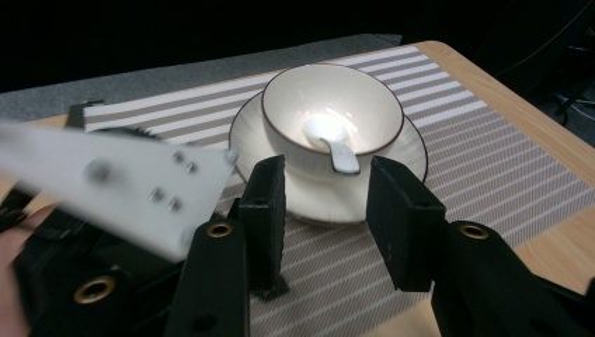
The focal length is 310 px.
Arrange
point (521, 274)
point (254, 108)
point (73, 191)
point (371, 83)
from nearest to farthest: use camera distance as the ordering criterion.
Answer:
1. point (521, 274)
2. point (73, 191)
3. point (371, 83)
4. point (254, 108)

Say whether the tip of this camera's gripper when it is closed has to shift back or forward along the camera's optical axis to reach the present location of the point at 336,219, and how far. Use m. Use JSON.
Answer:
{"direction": "forward", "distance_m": 0.135}

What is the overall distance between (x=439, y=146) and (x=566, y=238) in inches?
5.31

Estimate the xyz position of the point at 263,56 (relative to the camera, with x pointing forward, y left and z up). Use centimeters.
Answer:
(142.4, 15.8, 51.9)

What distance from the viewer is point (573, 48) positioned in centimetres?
121.6

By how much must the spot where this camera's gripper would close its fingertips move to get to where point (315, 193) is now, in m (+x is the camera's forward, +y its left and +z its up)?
(0.159, -0.007, -0.016)

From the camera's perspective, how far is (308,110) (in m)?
0.294

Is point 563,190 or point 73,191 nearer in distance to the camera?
point 73,191

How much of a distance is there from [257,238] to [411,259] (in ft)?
0.126

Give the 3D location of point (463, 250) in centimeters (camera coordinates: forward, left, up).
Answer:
(6.4, -3.5, -1.7)

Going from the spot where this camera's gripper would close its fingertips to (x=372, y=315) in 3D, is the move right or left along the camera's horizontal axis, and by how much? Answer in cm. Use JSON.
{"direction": "right", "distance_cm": 4.5}

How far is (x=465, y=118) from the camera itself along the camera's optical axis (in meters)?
0.367

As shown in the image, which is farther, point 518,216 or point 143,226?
point 518,216

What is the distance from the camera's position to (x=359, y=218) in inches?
9.79

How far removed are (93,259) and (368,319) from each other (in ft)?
0.574

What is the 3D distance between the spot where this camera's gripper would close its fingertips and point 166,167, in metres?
0.059

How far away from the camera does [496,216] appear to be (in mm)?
278

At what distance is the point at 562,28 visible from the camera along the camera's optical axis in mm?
1013

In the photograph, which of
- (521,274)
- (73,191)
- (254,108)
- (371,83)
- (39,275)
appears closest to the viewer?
(521,274)

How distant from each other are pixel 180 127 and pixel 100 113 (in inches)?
3.44

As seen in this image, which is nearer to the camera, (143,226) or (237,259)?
(237,259)

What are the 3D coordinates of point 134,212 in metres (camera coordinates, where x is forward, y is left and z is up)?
(0.097, 0.052, -0.014)

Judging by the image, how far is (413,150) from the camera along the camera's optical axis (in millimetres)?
288

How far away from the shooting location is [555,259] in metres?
0.256

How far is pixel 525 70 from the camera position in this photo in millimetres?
1180

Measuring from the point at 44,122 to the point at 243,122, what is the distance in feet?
0.678

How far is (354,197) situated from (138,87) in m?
1.338
